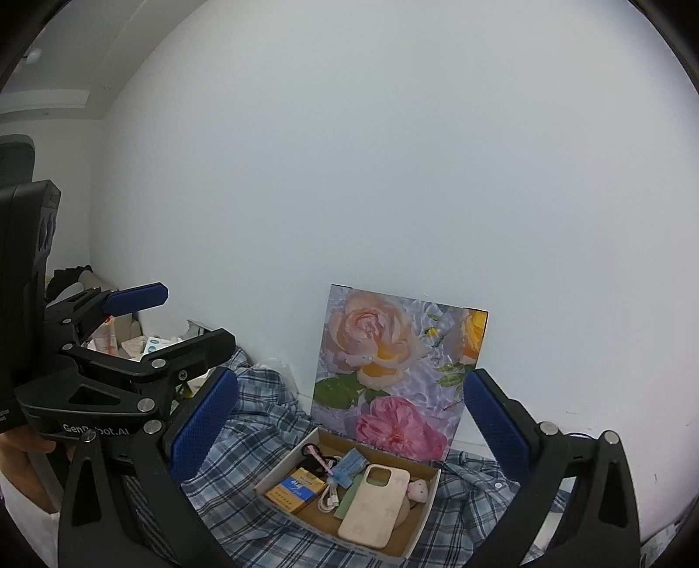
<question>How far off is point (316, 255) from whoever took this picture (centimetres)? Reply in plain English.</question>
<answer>The distance between the lens and point (316, 255) is 55.7 cm.</answer>
